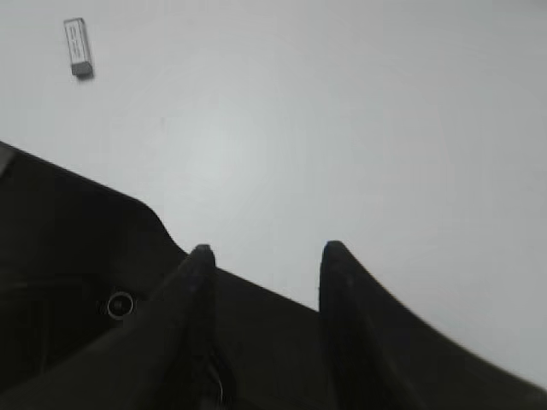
point x=204, y=325 distance from lens: 10.0 cm
point x=330, y=34 compared to point x=137, y=346, nearer: Point x=137, y=346
point x=514, y=84 depth (from camera): 36.4 cm
point x=397, y=46 or point x=526, y=312 in front: Point x=526, y=312
spatial distance point x=397, y=46 to point x=526, y=312: 23.7 cm
measured depth of point x=533, y=105: 35.8 cm
range point x=514, y=84 to point x=533, y=105: 2.4 cm
